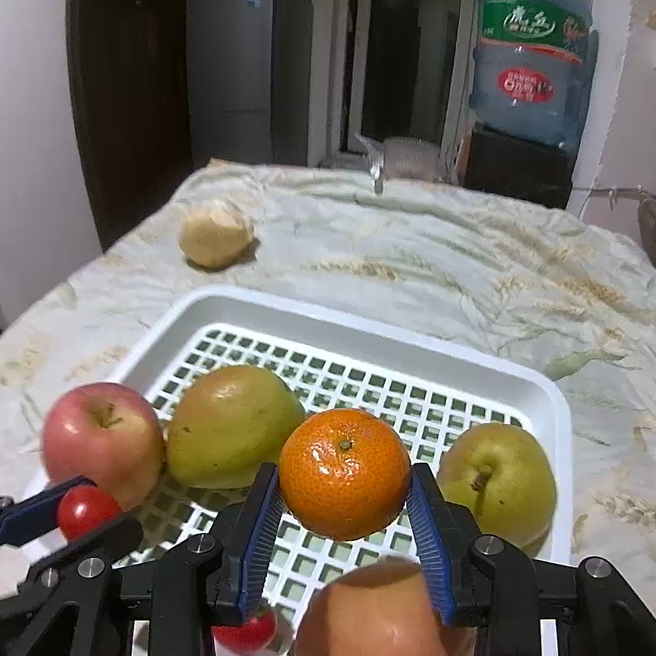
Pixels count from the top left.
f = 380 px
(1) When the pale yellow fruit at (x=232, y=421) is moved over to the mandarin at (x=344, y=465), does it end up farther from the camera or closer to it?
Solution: closer
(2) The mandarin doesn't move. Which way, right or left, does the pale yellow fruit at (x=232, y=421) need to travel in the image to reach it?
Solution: right
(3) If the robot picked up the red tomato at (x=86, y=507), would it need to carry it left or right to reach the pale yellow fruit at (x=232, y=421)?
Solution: right
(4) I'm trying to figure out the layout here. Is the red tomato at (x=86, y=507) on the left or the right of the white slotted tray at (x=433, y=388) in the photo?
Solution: left
